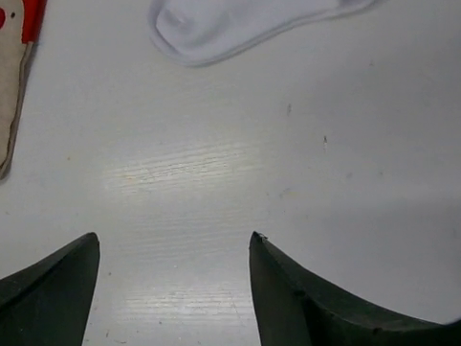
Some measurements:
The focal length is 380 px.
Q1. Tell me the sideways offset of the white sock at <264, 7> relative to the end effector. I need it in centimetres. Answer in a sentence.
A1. The left/right gap between the gripper fingers and the white sock at <264, 7> measures 6.2 cm to the right.

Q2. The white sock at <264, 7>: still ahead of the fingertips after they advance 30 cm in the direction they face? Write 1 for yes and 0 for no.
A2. 0

